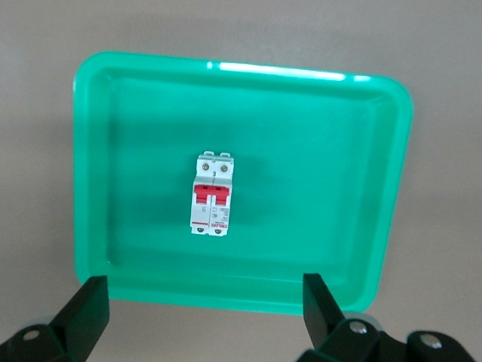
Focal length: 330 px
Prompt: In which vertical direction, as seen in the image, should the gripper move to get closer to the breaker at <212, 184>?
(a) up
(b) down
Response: a

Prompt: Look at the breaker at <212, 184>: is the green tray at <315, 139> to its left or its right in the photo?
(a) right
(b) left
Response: a

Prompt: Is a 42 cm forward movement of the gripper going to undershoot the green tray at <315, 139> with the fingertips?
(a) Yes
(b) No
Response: b

